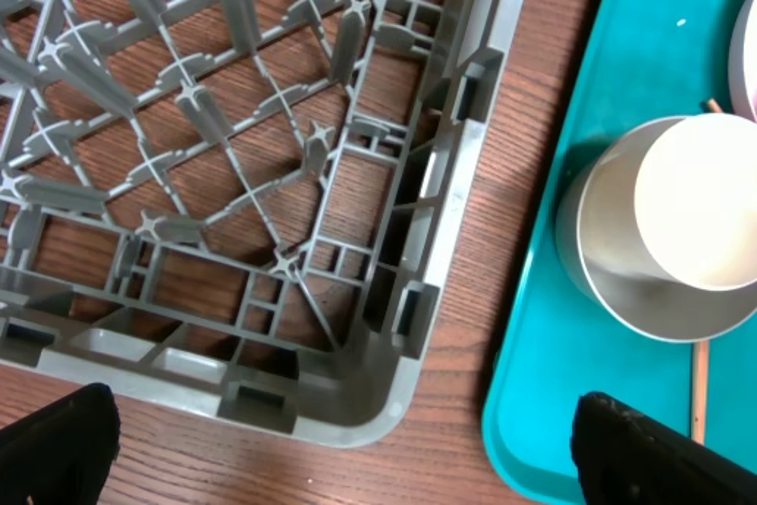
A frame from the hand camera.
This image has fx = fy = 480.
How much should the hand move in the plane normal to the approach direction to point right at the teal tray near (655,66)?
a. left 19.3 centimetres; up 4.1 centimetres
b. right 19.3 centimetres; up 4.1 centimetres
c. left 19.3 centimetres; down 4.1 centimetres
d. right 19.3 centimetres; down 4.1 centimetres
b. right 19.3 centimetres; up 4.1 centimetres
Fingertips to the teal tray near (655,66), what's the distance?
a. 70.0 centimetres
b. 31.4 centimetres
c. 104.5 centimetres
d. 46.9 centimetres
b. 31.4 centimetres
